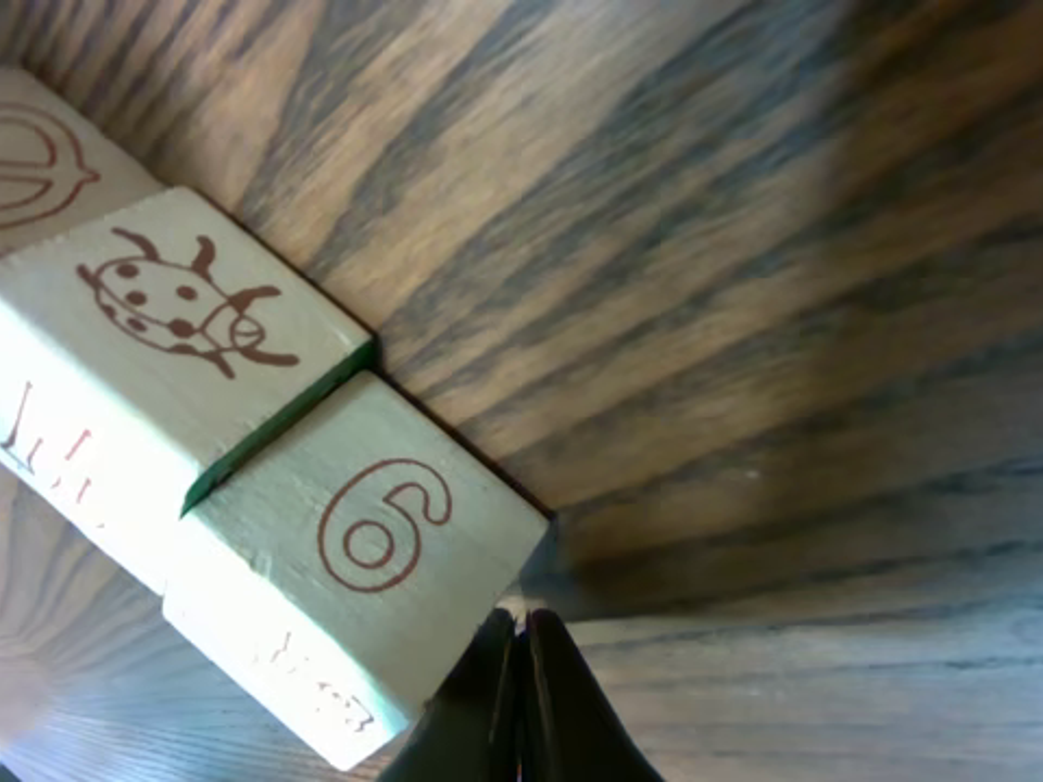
Across, is the pale block located at [355, 550] bigger than 3 inches? (yes/no)
No.
